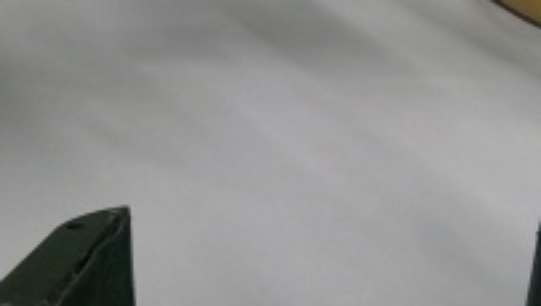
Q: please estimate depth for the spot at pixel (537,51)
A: 0.232 m.
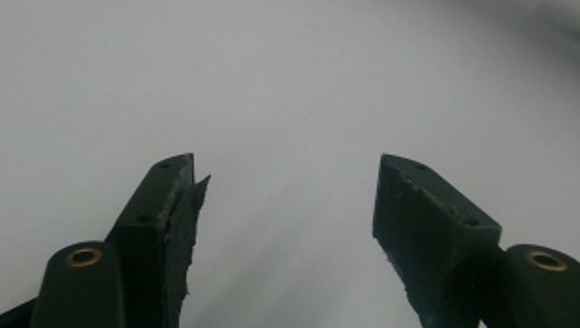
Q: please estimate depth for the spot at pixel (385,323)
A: 0.178 m.
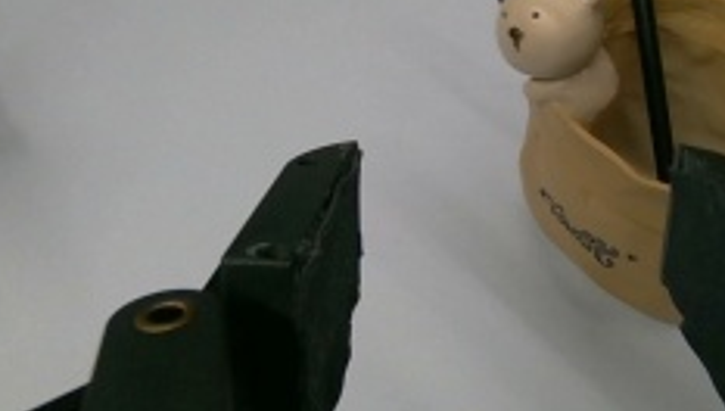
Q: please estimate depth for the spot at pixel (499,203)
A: 0.247 m.
